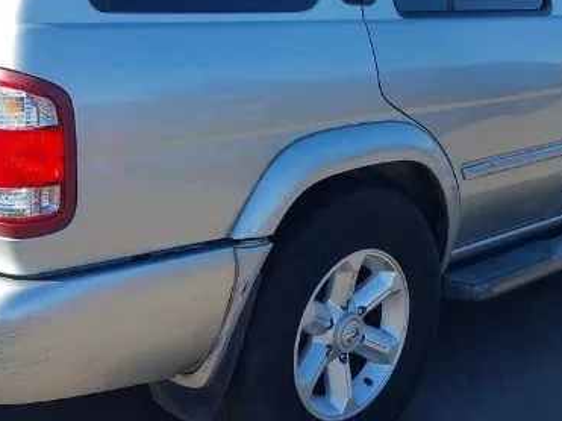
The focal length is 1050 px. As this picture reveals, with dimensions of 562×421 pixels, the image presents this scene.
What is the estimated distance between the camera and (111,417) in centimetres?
357

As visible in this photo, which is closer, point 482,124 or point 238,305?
point 238,305

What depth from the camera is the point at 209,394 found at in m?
2.84

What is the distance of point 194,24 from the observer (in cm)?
258

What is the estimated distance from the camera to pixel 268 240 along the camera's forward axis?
2.77 meters

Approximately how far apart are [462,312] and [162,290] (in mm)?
2350

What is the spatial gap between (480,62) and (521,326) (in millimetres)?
1491

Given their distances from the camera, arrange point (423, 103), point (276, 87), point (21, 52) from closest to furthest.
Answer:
point (21, 52) → point (276, 87) → point (423, 103)

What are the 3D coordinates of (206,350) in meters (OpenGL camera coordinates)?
(-0.19, -0.36, -2.76)

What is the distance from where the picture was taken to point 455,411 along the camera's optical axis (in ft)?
12.1

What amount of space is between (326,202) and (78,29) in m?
0.92

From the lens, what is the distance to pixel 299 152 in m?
2.79

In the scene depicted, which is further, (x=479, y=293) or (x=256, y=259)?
(x=479, y=293)

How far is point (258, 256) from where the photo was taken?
2750 mm

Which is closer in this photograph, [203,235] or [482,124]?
[203,235]

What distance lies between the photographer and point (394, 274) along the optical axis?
3.26 m

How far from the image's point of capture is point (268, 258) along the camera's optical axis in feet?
9.36

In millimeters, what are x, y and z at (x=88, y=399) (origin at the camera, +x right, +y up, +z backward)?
(-666, -651, -3689)

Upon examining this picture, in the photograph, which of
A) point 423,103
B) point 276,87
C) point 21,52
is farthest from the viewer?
point 423,103

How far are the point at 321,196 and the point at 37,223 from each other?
0.92m

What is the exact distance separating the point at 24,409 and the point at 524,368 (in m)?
1.85

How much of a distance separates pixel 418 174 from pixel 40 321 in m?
1.44

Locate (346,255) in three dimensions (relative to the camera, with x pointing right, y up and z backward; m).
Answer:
(0.19, -0.13, -3.02)
